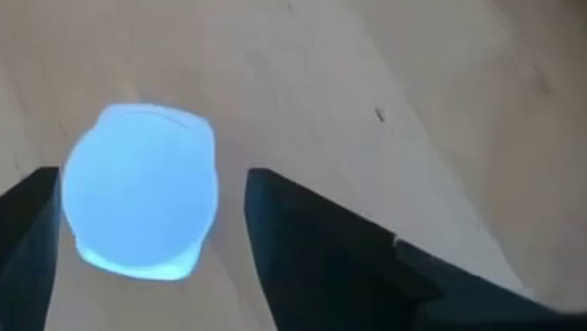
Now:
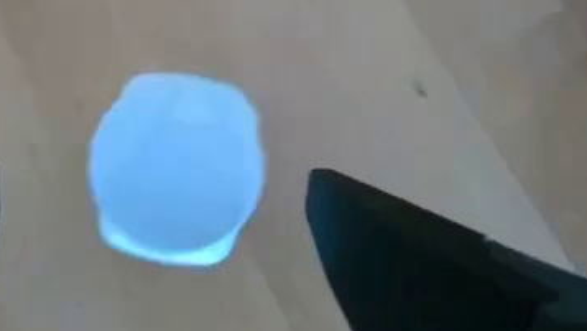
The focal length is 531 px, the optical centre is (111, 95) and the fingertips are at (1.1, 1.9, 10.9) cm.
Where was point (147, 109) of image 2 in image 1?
[117, 137]
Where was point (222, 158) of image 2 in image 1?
[182, 182]
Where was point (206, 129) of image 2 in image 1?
[168, 155]
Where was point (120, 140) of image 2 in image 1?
[93, 167]
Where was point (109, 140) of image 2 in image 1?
[82, 166]
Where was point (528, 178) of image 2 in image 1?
[480, 198]
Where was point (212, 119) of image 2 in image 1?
[175, 146]
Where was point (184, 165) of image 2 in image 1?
[146, 189]
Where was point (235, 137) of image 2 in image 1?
[194, 162]
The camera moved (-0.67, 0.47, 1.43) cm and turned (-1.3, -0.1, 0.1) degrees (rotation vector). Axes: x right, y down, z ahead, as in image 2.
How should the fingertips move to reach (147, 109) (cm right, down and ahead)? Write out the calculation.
In image 1: (117, 137)
Lens distortion: small
Corrected for the turn = (117, 137) rotated by (1.3, 0.1, -0.1) degrees = (118, 125)
Shift in x = 118 − 147 = -29 px
Pixels from centre = 118 − 111 = 7 px
Depth = (focal length × move right − pixels from centre × move ahead) / shift = (531 × (-0.67) − 7 × 1.43) / (-29) = (-355.77 − 10.01) / (-29) = -365.78 / (-29) = 12.6 cm
Right of the camera = (x − centre x) × depth / focal length = (147 − 111) × 12.6 / 531 = 0.9 cm
Down from the camera = (y − centre y) × depth / focal length = (109 − 95) × 12.6 / 531 = 0.3 cm
From the fingertips = (right, down, depth) − fingertips = (0.9, 0.3, 12.6) − (1.1, 1.9, 10.9) = (-0.2, -1.6, 1.7) cm
Between the fingers? no
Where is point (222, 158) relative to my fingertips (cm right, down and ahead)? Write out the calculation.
In image 1: (182, 182)
Lens distortion: small
Corrected for the turn = (182, 182) rotated by (1.3, 0.1, -0.1) degrees = (183, 170)
Shift in x = 183 − 222 = -39 px
Pixels from centre = 183 − 111 = 72 px
Depth = (focal length × move right − pixels from centre × move ahead) / shift = (531 × (-0.67) − 72 × 1.43) / (-39) = (-355.77 − 102.96) / (-39) = -458.73 / (-39) = 11.8 cm
Right of the camera = (x − centre x) × depth / focal length = (222 − 111) × 11.8 / 531 = 2.5 cm
Down from the camera = (y − centre y) × depth / focal length = (158 − 95) × 11.8 / 531 = 1.4 cm
From the fingertips = (right, down, depth) − fingertips = (2.5, 1.4, 11.8) − (1.1, 1.9, 10.9) = (1.4, -0.5, 0.9) cm
Between the fingers? maybe
